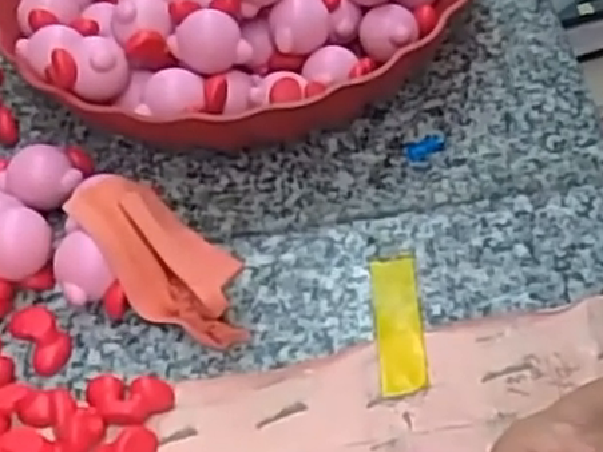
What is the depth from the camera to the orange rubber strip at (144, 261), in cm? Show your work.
Edges: (72, 193), (245, 336)
Actual size across the line of sight ≈ 8.9 cm
Size in pixels = √((245 - 72)² + (336 - 193)²) = 224 px
Focal length ≈ 940 px
Depth = focal length × actual size / size in pixels = 940 × 8.9 / 224 = 37.3 cm
